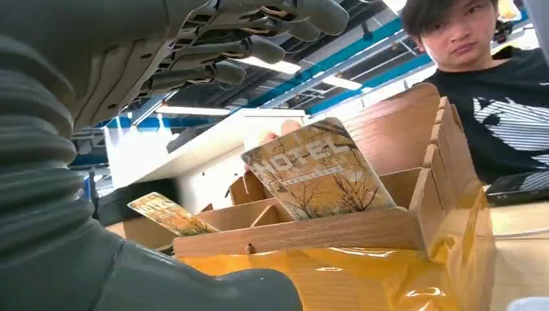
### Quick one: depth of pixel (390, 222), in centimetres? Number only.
12.9

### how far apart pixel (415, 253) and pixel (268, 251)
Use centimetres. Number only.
9.1

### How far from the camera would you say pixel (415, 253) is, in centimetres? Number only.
12.5

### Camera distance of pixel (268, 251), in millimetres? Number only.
182

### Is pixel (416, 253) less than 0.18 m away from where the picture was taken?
yes

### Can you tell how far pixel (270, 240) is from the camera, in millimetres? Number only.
179

